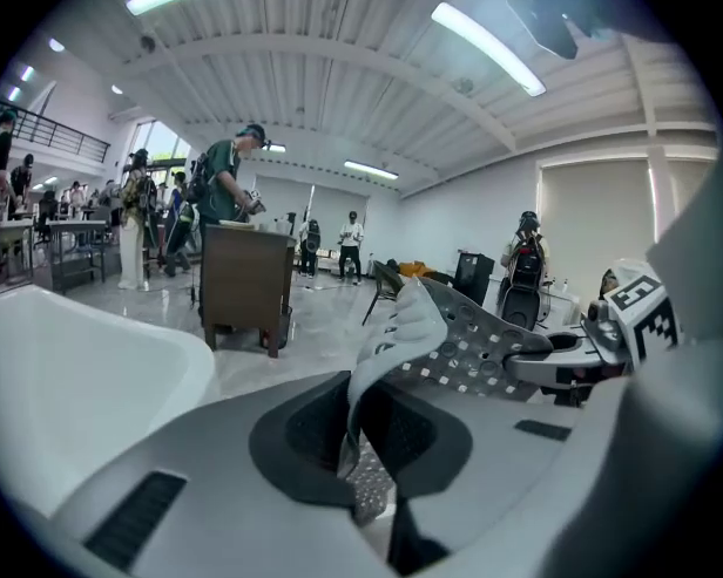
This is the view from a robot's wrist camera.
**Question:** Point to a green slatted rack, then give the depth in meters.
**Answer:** I can't find the green slatted rack in this picture.

**Question:** Is the distance from the camera to the spot at (498, 218) greater than the distance to the spot at (261, 217)?
**Answer:** No

**Question:** Locate the brown cabinet and estimate the distance from the camera (meters).
**Answer:** (243, 286), 0.80 m

**Question:** If you measured straight from the spot at (522, 278) to the spot at (256, 272) with a ruler, what would you get (meters)? No need to be exact. Reply in plain English.
**Answer:** Around 1.97 m, point to point.

